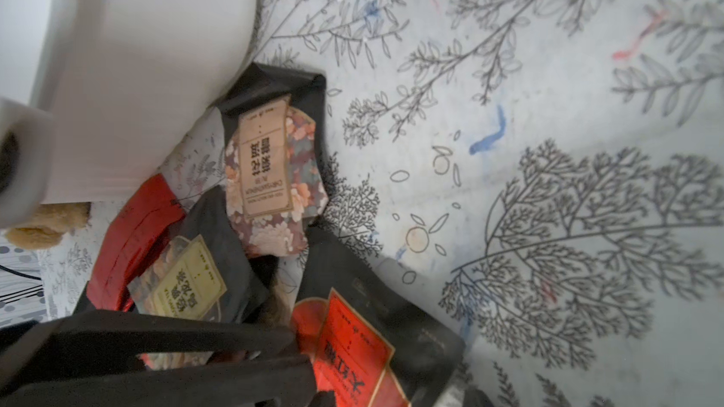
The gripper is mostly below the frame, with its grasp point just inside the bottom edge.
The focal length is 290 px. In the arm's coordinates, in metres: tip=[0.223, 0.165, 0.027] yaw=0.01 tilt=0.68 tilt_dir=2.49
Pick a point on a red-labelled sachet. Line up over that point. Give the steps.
Red-labelled sachet: pixel (361, 363)
Going straight down, the gripper lands at: (415, 392)
Gap right in the image: about -0.024 m
Gap up in the image: about 0.003 m
Image right, in the arm's axes = (cos(yaw), sin(yaw)) = (cos(0.01), sin(0.01)) = (1.000, 0.010)
Image up, in the arm's axes = (-sin(yaw), cos(yaw)) = (-0.010, 1.000)
Move = gap right * image right + gap up * image up = -0.024 * (1.000, 0.010) + 0.003 * (-0.010, 1.000) = (-0.024, 0.003) m
New position = tip + move = (0.223, 0.165) + (-0.024, 0.003) = (0.199, 0.168) m
Distance to move = sqrt((-0.024)^2 + 0.003^2) = 0.024 m
Lined up to begin with (within 0.02 m)? 0.024 >= 0.02, so no
